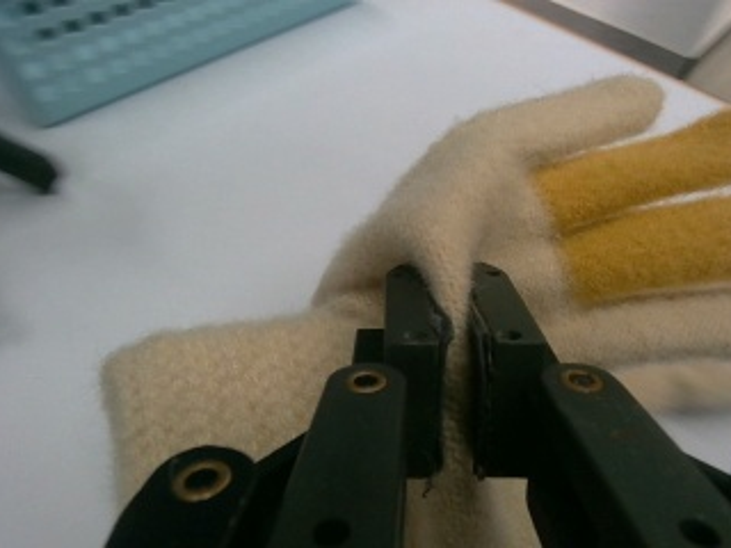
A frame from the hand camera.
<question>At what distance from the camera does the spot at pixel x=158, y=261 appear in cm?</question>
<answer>Approximately 26.5 cm</answer>
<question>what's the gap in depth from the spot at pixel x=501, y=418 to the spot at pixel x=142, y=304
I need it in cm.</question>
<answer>Approximately 17.2 cm</answer>
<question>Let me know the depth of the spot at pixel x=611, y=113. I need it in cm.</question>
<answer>Approximately 14.5 cm</answer>
